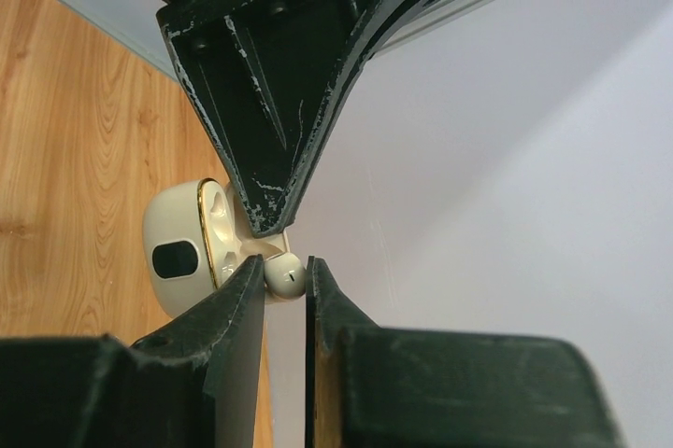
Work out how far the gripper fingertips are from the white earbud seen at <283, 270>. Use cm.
0.8
